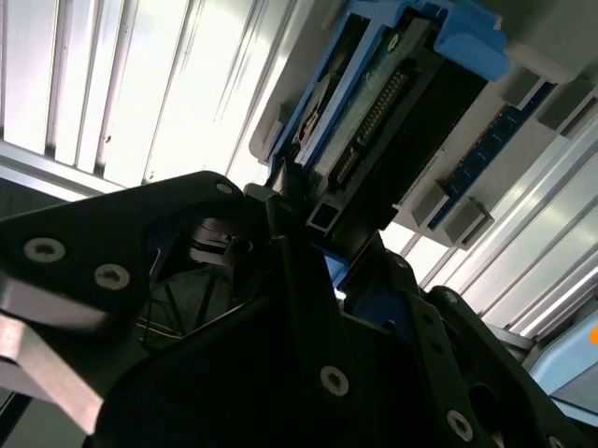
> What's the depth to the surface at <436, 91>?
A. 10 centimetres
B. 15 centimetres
A.
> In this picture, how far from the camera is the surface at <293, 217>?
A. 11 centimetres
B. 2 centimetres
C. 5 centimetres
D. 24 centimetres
A.
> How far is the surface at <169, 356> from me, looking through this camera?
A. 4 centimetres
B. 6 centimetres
B.
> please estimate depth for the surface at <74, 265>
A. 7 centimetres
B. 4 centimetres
A.
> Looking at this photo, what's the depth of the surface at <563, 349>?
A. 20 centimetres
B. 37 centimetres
B.
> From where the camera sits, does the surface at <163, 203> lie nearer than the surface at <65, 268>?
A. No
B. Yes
A.
